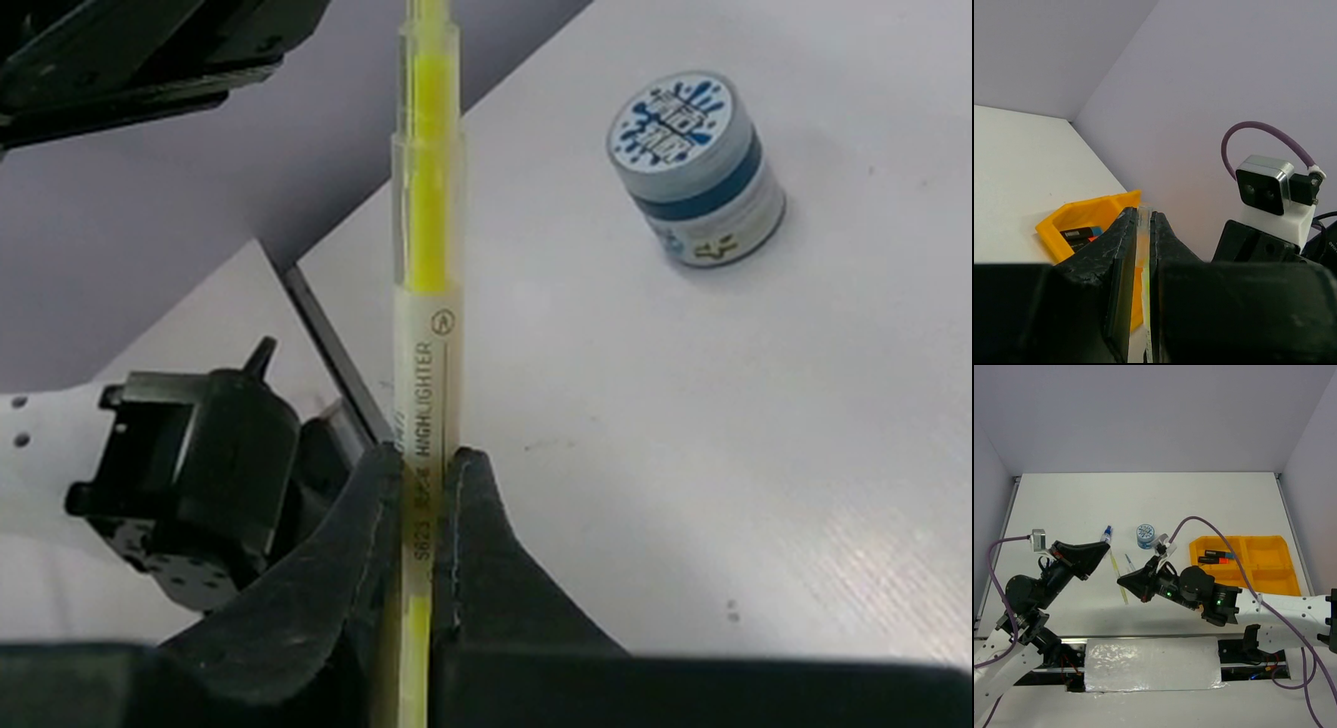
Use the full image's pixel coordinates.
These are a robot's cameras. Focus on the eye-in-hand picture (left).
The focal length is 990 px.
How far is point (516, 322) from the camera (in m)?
0.529
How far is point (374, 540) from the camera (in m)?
0.105
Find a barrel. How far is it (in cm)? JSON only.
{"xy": [425, 207], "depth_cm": 12.8}
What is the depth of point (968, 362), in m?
0.384
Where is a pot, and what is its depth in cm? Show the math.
Position in the image: (696, 169)
Opposite edges: (651, 82), (740, 258)
Size in pixels = √((740 − 651)² + (258 − 82)²) = 197 px
Real size ≈ 9.3 cm
Depth = focal length × real size ÷ size in pixels = 990 × 9.3 ÷ 197 = 46.7 cm
